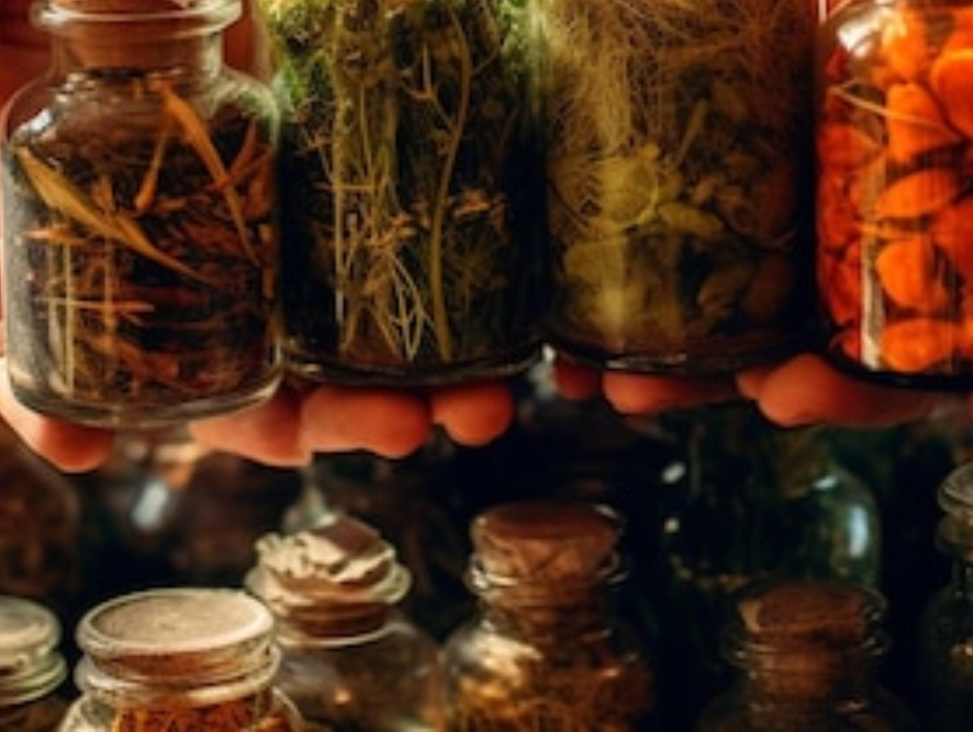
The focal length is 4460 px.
Operator: Under 40 cm from the camera, the glass bottle near column 677, row 75?
Robot: nope
Operator: How far is the dried herb inside jar near column 404, row 138 from me, looking through this camera? Answer in centimeters. Just the number.
Robot: 82.6
Operator: Let me know the depth of the jar with orange berry near column 943, row 127. Answer in centimeters. Just the number.
Robot: 80.5
Operator: Estimate how far from the lens the cork stopper near column 544, row 548 is. Answer in centimeters. Just the number.
Robot: 83.4
